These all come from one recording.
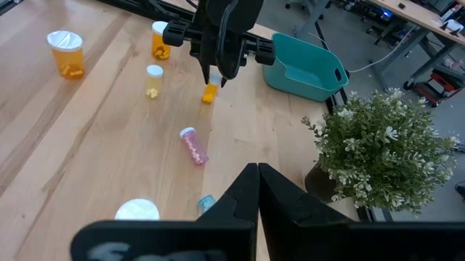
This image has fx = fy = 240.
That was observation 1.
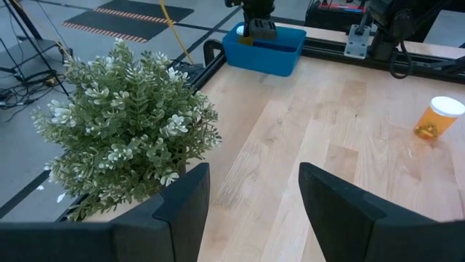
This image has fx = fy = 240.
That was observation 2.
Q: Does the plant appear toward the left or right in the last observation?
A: left
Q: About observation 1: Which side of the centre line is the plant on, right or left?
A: right
